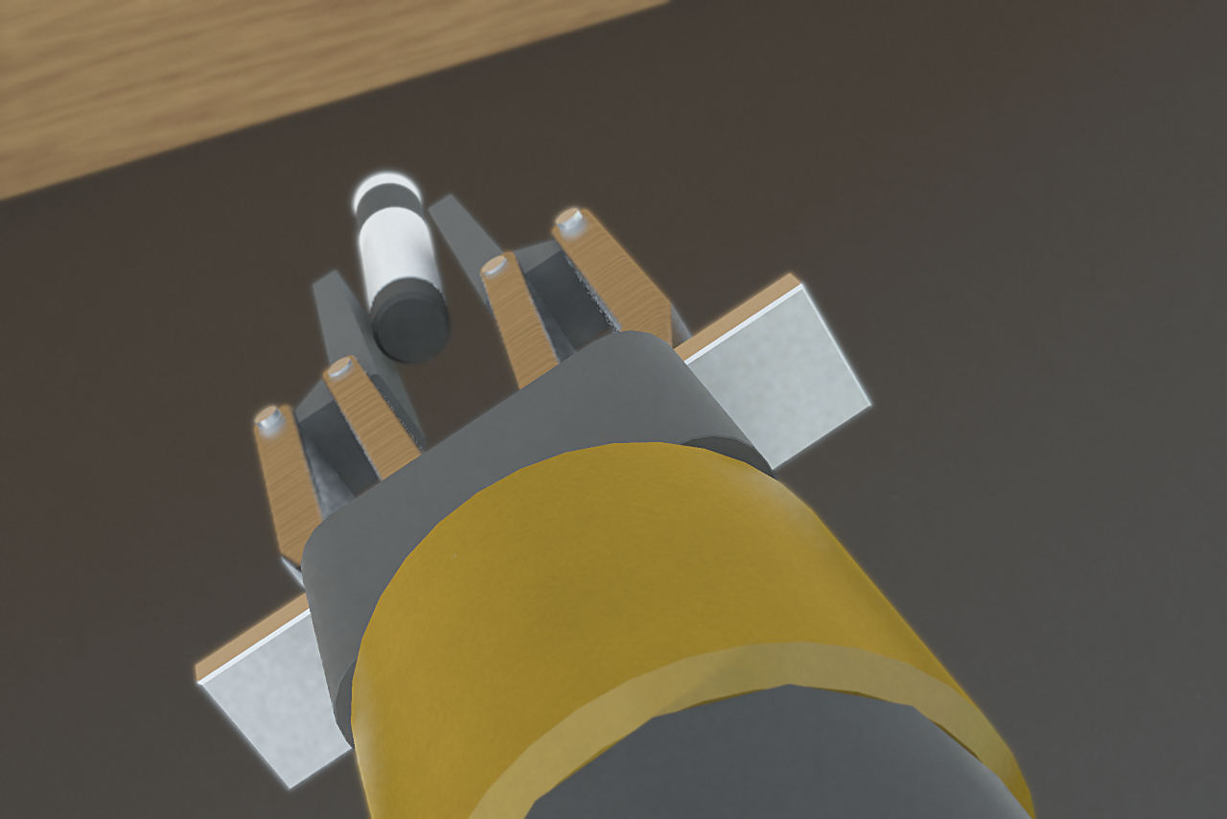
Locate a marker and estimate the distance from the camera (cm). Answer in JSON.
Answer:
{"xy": [401, 271], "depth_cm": 36.5}

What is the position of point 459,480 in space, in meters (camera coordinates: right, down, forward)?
(-0.020, 0.009, 0.248)

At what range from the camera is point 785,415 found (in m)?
0.27

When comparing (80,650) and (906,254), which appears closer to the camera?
(80,650)

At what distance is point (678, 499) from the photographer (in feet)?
0.68

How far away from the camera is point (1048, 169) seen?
2.35m

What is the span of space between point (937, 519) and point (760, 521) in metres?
1.66

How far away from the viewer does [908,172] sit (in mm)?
2352

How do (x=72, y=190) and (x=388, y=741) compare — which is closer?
(x=388, y=741)

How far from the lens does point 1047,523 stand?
1.82 metres

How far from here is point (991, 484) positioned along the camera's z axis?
1871 millimetres

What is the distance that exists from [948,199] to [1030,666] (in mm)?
783

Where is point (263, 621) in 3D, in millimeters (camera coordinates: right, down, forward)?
(-49, 30, 269)

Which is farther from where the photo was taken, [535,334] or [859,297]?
[859,297]

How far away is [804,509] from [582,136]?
2.26 metres

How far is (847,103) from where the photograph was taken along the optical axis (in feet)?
8.19

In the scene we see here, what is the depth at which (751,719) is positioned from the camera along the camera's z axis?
0.562 feet

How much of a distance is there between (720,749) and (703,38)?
8.371 feet
